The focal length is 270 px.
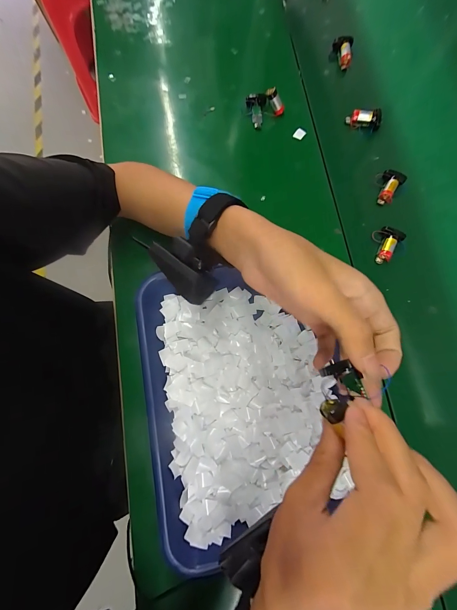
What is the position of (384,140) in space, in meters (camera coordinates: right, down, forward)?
(0.251, -0.266, 0.435)

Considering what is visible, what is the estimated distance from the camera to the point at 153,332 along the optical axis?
34.1 centimetres

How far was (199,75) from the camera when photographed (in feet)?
1.479

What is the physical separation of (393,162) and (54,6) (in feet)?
4.341

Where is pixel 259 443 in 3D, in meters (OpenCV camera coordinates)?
(0.037, 0.165, 0.320)

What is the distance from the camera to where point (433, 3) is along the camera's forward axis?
1.643ft

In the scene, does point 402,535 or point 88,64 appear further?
point 88,64

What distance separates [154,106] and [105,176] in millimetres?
210

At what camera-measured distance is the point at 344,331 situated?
16.5 centimetres

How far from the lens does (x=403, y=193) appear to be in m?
0.415

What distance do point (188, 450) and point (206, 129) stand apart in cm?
47.2

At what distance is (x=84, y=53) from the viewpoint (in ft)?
3.578

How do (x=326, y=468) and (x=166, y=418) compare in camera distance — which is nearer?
(x=326, y=468)

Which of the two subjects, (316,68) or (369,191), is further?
(316,68)

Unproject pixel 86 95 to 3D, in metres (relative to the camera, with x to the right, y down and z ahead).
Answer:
(-0.634, -0.937, 1.205)

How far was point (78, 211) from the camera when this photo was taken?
27.1 cm

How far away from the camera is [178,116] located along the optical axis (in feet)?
1.440

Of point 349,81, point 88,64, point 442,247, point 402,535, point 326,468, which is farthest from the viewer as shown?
point 88,64

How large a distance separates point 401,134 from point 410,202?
120 mm

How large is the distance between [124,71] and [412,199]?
1.686 feet

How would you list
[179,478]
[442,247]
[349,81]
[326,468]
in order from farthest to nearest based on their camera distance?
[349,81], [442,247], [179,478], [326,468]

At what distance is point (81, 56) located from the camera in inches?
43.31
